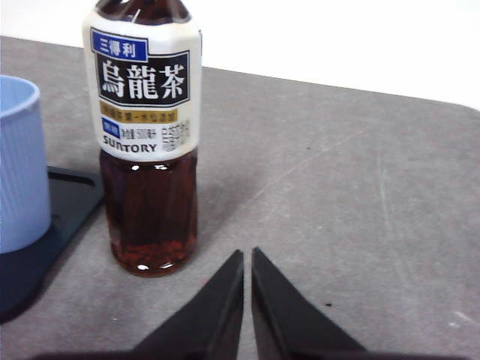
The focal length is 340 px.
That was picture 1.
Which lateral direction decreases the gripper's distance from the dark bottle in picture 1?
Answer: left
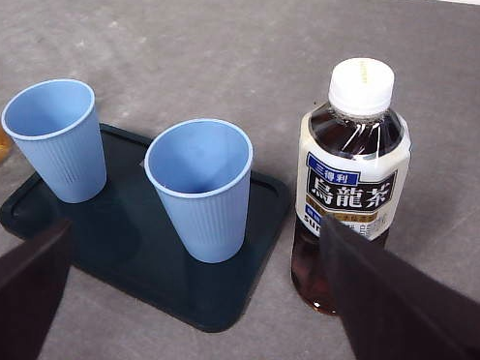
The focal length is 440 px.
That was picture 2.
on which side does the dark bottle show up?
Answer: right
